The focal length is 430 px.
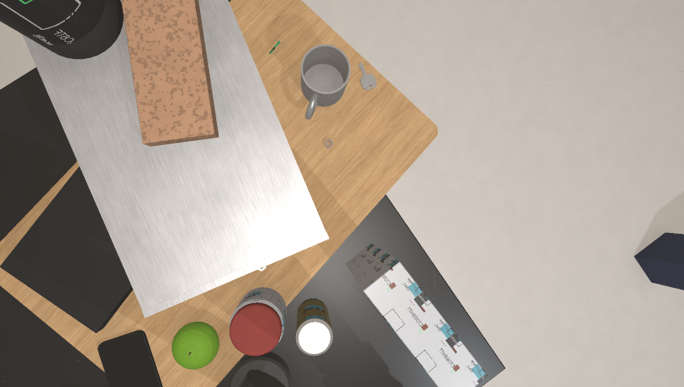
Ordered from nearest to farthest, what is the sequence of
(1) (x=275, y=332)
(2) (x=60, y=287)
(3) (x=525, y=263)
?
(1) (x=275, y=332), (2) (x=60, y=287), (3) (x=525, y=263)

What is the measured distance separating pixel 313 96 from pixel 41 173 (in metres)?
0.466

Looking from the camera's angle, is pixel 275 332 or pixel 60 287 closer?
pixel 275 332

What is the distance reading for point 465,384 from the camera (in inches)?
21.16

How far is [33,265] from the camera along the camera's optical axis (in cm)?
67.8

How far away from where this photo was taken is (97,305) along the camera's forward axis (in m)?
0.686

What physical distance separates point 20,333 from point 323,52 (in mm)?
671

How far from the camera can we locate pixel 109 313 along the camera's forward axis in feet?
2.256

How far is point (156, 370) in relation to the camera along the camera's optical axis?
0.713 metres

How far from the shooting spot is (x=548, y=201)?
1596 millimetres

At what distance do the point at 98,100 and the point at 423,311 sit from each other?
0.432m

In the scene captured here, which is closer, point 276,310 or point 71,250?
point 276,310

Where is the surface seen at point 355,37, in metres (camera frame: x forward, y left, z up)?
(1.540, -0.048, 0.558)

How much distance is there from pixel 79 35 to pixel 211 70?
4.59 inches

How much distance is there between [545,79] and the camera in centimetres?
160.2

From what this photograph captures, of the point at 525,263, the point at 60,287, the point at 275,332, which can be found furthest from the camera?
the point at 525,263

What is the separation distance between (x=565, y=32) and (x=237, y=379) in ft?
5.353

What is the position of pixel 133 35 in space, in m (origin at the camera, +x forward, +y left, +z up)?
(0.410, 0.199, 0.151)

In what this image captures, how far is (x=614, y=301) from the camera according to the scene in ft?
5.298

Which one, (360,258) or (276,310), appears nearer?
(276,310)

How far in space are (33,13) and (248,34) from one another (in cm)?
43.8

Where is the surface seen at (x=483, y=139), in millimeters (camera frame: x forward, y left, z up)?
(1577, -518, 196)

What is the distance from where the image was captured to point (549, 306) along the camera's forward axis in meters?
1.592
